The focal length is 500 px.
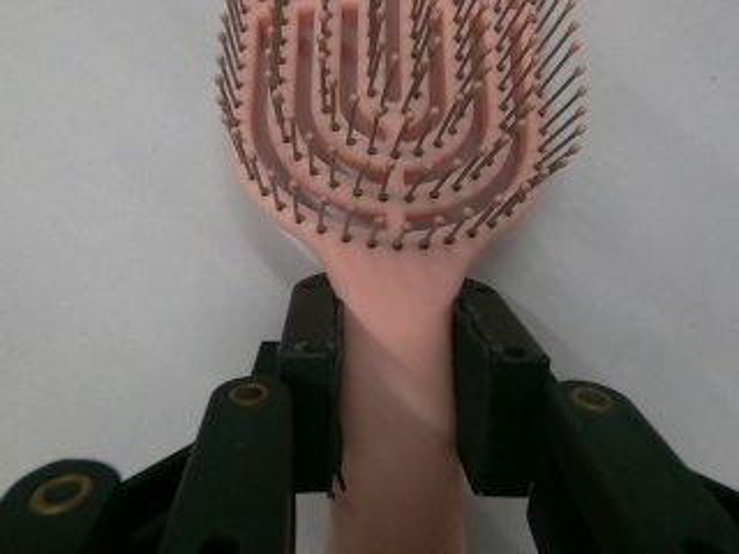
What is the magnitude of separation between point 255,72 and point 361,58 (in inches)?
0.75

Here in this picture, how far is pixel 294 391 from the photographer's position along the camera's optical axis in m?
0.070

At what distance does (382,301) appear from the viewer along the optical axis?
0.085m

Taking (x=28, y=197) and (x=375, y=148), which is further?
(x=28, y=197)

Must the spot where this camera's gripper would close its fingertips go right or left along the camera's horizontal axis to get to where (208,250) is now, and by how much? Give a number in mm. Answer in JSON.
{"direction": "left", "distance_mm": 38}

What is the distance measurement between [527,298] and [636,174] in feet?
0.132

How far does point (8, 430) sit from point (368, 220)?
8.8 cm

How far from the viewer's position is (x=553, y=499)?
0.068m

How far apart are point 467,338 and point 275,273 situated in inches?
1.91

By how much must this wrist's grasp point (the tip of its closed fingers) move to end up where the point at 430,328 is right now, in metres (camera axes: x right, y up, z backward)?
(0.008, -0.002, 0.028)

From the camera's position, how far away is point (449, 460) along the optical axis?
0.271 feet

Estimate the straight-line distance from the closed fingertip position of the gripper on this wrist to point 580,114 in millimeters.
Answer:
65

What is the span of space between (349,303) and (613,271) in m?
0.067

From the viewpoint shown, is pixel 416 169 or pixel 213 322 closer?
pixel 416 169

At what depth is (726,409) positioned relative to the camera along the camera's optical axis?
0.113 metres

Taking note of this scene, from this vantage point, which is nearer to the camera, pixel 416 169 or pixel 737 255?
pixel 416 169

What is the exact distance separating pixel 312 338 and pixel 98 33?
98 mm

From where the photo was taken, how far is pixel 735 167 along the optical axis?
12.3 centimetres

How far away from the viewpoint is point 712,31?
128mm

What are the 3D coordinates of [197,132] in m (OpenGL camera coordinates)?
(-0.040, 0.033, -0.114)

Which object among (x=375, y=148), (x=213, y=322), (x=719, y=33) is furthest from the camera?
(x=719, y=33)

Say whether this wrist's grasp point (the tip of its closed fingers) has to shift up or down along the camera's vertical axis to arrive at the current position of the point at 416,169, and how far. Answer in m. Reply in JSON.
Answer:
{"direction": "up", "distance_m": 0.025}

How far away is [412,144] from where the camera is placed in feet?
0.286

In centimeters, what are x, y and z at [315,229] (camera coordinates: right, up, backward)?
(-0.9, 0.8, -8.6)

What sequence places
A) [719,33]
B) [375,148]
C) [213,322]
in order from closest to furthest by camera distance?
[375,148] → [213,322] → [719,33]

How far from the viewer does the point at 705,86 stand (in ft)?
0.411

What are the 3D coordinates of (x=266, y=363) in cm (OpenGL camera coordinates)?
(-1.7, -1.4, -8.0)
